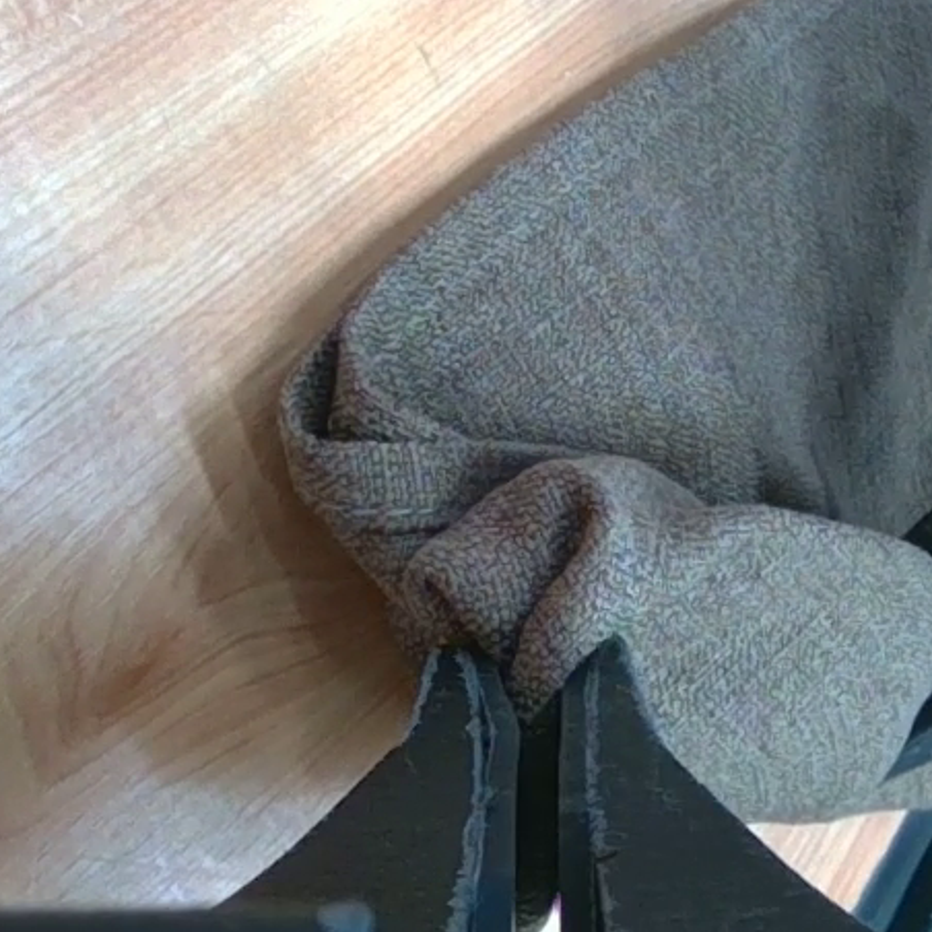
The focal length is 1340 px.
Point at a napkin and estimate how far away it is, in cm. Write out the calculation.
Location: (733, 335)
Edges: (622, 80), (842, 817)
Span in pixels = sqrt((842 - 622)^2 + (817 - 80)^2) = 769 px
Actual span: about 10.7 cm
Depth = focal length * actual span / span in pixels = 1340 * 10.7 / 769 = 18.6 cm
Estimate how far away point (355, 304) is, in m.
0.15
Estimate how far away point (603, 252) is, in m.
0.17
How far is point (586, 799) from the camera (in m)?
0.10
